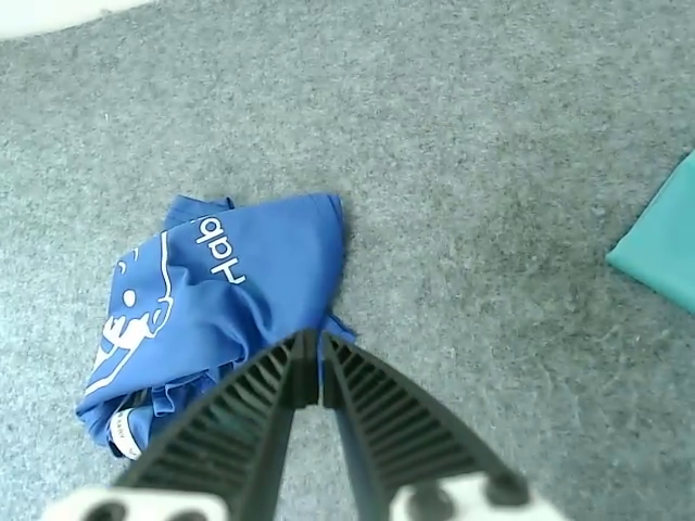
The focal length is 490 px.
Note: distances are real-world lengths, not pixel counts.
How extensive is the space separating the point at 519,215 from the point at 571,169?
0.046m

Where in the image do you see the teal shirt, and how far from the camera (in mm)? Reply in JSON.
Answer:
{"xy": [665, 262], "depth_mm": 293}

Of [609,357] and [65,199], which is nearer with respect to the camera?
[609,357]

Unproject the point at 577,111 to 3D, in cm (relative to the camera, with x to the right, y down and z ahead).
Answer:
(15.9, -10.3, 33.7)

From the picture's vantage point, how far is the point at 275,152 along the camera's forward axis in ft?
1.251

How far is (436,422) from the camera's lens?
93 mm

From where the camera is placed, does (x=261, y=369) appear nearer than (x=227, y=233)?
Yes

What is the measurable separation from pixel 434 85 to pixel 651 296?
20.5 centimetres

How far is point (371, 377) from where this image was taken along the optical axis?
11.0cm

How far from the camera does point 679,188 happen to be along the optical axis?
306mm

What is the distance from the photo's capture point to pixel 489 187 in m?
0.336

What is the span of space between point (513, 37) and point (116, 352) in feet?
1.169

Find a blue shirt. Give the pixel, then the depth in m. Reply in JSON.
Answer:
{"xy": [229, 287], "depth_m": 0.317}

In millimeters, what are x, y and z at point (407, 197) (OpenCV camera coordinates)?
(44, -46, 348)

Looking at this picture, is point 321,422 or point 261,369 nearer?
point 261,369

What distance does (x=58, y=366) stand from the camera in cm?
37.5

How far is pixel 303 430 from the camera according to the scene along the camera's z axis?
1.052ft

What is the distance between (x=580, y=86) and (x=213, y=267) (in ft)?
0.922

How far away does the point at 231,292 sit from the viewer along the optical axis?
31.5 cm
